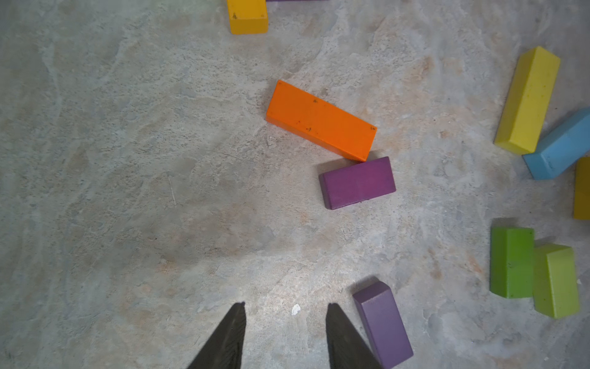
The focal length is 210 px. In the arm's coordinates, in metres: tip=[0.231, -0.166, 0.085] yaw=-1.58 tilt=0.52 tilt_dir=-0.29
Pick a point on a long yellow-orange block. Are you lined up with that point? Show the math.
Long yellow-orange block: pixel (298, 112)
Spot straight below the gripper: (272, 262)
Error right in the image ≈ 0.019 m
Error up in the image ≈ 0.111 m
Image right, in the arm's axes = (cos(yaw), sin(yaw)) = (cos(-1.58), sin(-1.58)) = (-0.009, -1.000)
Image up, in the arm's axes = (-sin(yaw), cos(yaw)) = (1.000, -0.009)
Move = error right × image right + error up × image up = 0.019 × (-0.009, -1.000) + 0.111 × (1.000, -0.009) = (0.111, -0.020) m
Target = tip + move = (0.231, -0.166) + (0.111, -0.020) = (0.342, -0.186) m
Length of the move = √(0.111² + (-0.020)²) = 0.113 m
Lined up (within 0.02 m)? 0.113 ≥ 0.02, so no
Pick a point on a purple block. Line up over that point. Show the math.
Purple block: pixel (373, 300)
Spot straight below the gripper: (272, 262)
Error right in the image ≈ 0.081 m
Error up in the image ≈ -0.029 m
Image right, in the arm's axes = (cos(yaw), sin(yaw)) = (cos(-1.58), sin(-1.58)) = (-0.009, -1.000)
Image up, in the arm's axes = (-sin(yaw), cos(yaw)) = (1.000, -0.009)
Move = error right × image right + error up × image up = 0.081 × (-0.009, -1.000) + (-0.029) × (1.000, -0.009) = (-0.030, -0.081) m
Target = tip + move = (0.231, -0.166) + (-0.030, -0.081) = (0.201, -0.247) m
Length of the move = √((-0.030)² + (-0.081)²) = 0.086 m
Lined up to begin with (within 0.02 m)? 0.086 ≥ 0.02, so no
